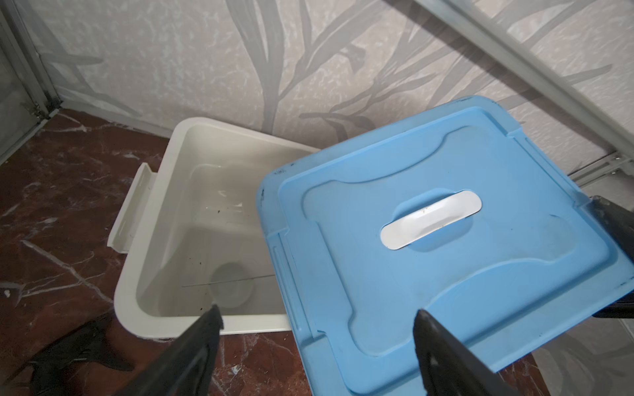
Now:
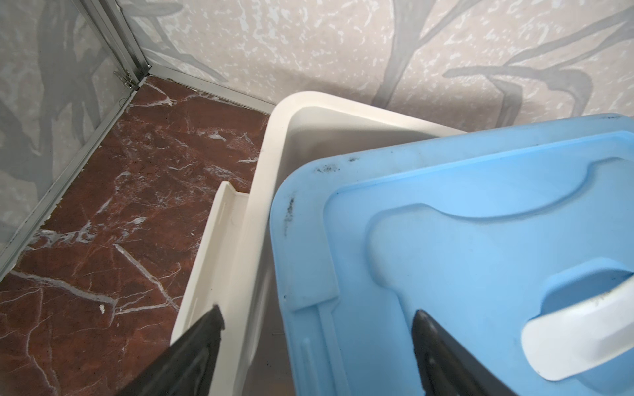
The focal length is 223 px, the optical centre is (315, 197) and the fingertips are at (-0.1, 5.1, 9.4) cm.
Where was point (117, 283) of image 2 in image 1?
[24, 271]
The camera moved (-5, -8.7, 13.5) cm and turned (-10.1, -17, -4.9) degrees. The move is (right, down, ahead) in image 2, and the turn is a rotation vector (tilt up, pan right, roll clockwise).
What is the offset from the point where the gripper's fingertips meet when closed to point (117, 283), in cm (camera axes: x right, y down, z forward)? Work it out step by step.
Same point in image 1: (24, 271)
Lens distortion: small
With the camera's turn undone = (24, 271) rotated by (10.1, 17, 4.9) degrees = (158, 201)
Shift in y = 201 - 283 = -82 px
Pixels from centre = 201 - 197 = 4 px
Depth = (focal length * move down - pixels from centre * move ahead) / shift = (223 * (-8.7) - 4 * 13.5) / (-82) = (-1940.1 - 54) / (-82) = -1994.1 / (-82) = 24.3 cm
Right of the camera: about -21.8 cm
Down from the camera: about 8.8 cm
From the fingertips = (right, down, depth) - fingertips = (-21.8, 8.8, 24.3) - (-0.1, 5.1, 9.4) = (-21.7, 3.7, 14.9) cm
If I closed now, would that point be between the fingertips? no
